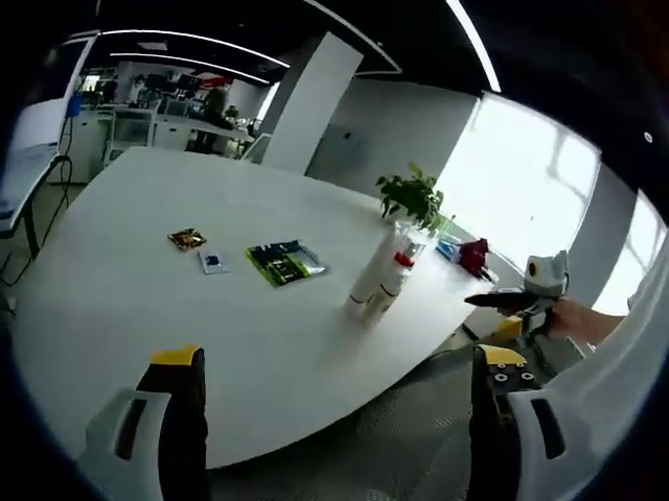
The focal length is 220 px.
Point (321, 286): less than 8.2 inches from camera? no
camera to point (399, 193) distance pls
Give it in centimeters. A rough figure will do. about 108 centimeters
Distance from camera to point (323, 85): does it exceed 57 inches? yes
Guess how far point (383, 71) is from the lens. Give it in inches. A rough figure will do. about 108 inches
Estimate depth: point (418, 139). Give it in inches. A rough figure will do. about 99 inches
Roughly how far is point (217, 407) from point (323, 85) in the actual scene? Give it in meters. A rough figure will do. about 3.28 meters
